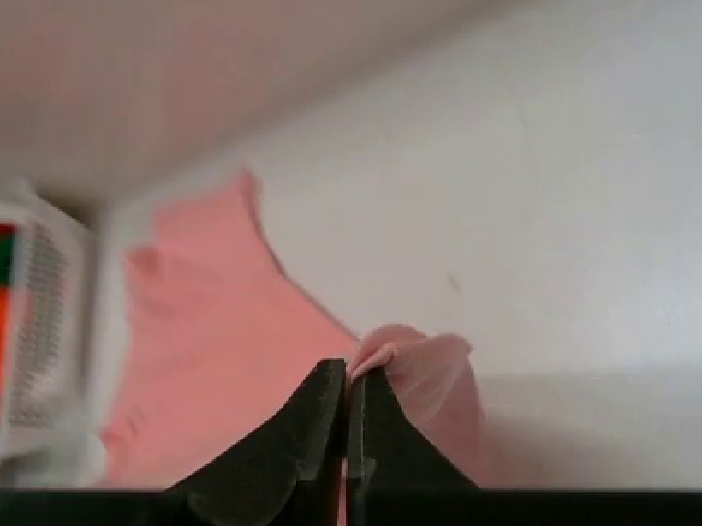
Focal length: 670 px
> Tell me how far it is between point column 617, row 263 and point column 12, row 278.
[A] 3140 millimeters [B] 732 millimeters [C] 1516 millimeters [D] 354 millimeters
[B]
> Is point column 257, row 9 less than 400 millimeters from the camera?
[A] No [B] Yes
[A]
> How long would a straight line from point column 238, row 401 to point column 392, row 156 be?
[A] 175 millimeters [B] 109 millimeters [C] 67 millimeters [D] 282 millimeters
[D]
